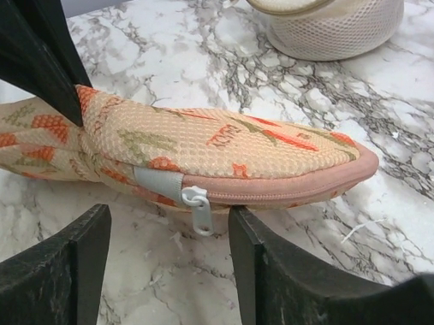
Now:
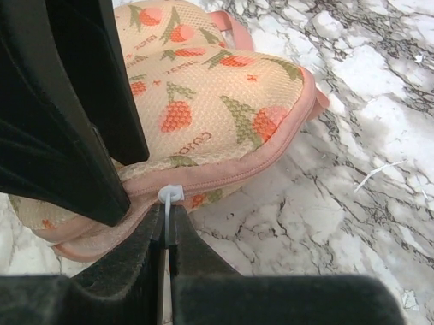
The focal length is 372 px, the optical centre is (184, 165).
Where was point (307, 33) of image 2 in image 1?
[301, 105]
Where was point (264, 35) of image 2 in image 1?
[263, 102]
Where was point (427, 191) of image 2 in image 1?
[405, 246]
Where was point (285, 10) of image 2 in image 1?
[282, 84]
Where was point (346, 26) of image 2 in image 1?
[334, 102]
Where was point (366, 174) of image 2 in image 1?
[352, 228]
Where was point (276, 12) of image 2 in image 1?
[273, 84]
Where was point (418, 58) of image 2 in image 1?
[394, 134]
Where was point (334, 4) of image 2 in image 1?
[323, 84]
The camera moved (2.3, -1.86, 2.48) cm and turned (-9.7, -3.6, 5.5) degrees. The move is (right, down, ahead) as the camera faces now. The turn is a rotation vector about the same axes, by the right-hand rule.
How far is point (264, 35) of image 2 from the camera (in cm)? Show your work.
In image 1: (263, 102)
Lens distortion: small
With the camera's turn undone = (263, 102) rotated by (9.7, 3.6, -5.5) degrees = (282, 24)
Parallax in x = 282 - 264 = 18 px
Pixels from centre = 282 - 184 = 98 px
Depth = (focal length × move right - pixels from centre × move ahead) / parallax = (372 × 2.3 - 98 × 2.48) / 18 = (855.6 - 243.04) / 18 = 612.56 / 18 = 34.0 cm
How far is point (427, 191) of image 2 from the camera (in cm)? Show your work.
In image 1: (405, 246)
Lens distortion: small
With the camera's turn undone = (405, 246) rotated by (9.7, 3.6, -5.5) degrees = (438, 161)
Parallax in y = 161 - 191 = -30 px
Pixels from centre = 161 - 165 = -4 px
Depth = (focal length × move down - pixels from centre × move ahead) / parallax = (372 × (-1.86) - (-4) × 2.48) / (-30) = (-691.92 - (-9.92)) / (-30) = -682 / (-30) = 22.7 cm
